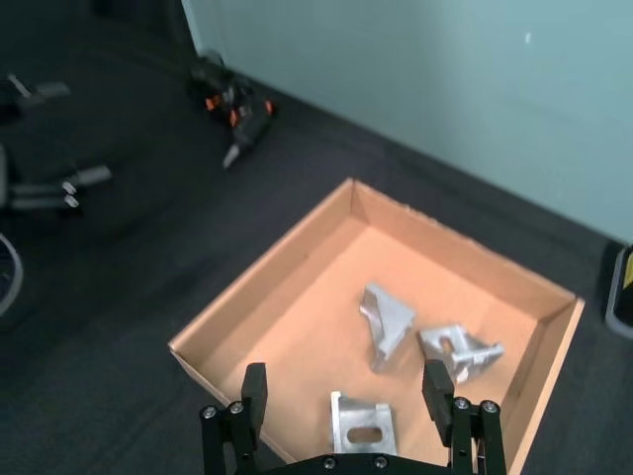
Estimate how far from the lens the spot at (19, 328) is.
Approximately 28.7 cm

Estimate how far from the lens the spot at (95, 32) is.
Approximately 58.8 cm

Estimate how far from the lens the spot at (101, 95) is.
Approximately 48.2 cm

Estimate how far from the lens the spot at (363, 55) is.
Approximately 71.4 cm

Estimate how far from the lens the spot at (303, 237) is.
Approximately 31.4 cm

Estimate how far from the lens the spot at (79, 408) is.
Approximately 25.3 cm

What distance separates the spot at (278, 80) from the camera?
Approximately 89.0 cm

